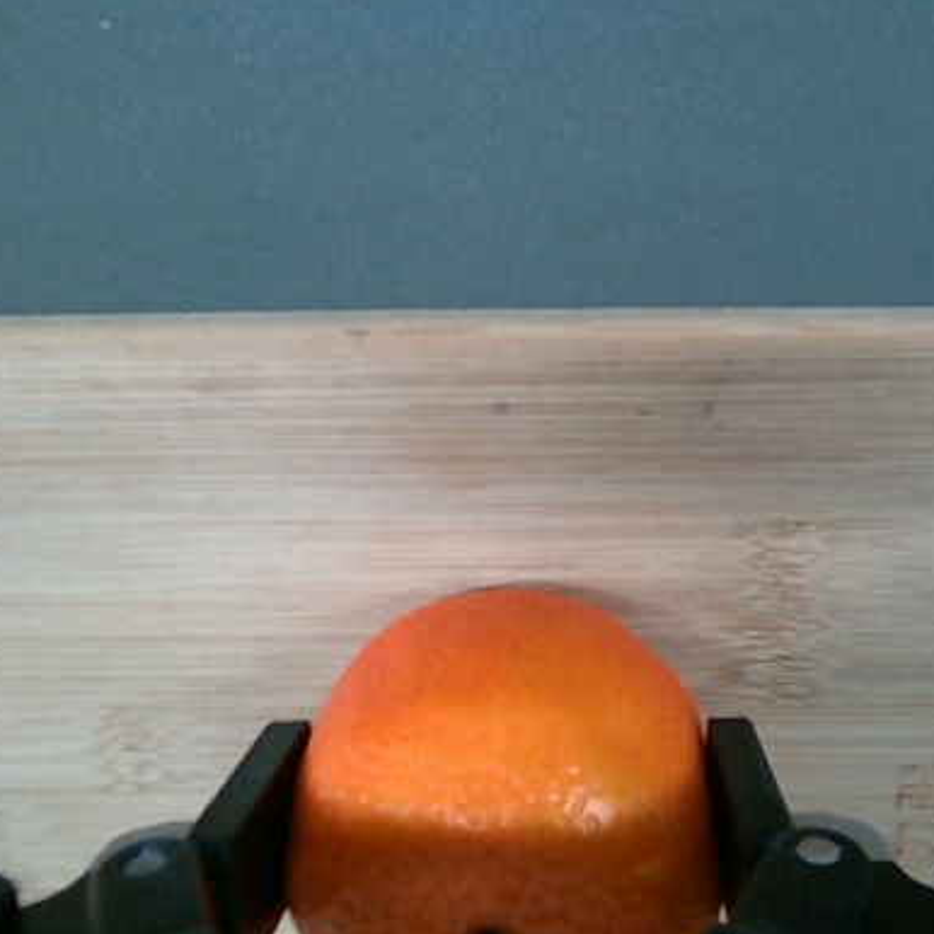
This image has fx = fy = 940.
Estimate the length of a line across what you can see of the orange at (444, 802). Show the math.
Actual size ≈ 5.9 cm
Endpoints: (296, 802), (705, 802)
Size in the image = 705 − 296 = 409 px
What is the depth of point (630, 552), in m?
0.167
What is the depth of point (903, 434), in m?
0.159
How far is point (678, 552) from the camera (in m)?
0.167
